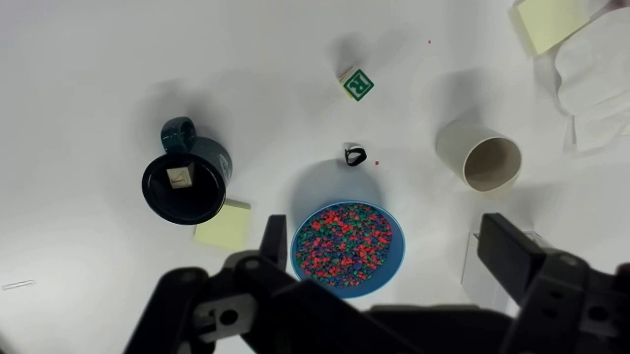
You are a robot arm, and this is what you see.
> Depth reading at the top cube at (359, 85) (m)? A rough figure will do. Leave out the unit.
0.47
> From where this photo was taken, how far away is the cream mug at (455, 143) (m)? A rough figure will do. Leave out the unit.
0.51
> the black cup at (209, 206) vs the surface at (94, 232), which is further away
surface at (94, 232)
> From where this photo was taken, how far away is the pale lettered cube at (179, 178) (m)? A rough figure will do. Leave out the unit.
0.51
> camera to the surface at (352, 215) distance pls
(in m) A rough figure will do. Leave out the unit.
0.57
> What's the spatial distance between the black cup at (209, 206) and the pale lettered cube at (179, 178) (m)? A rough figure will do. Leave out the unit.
0.07
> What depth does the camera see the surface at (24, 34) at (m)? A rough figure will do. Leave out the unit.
0.47
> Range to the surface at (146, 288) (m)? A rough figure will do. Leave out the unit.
0.65
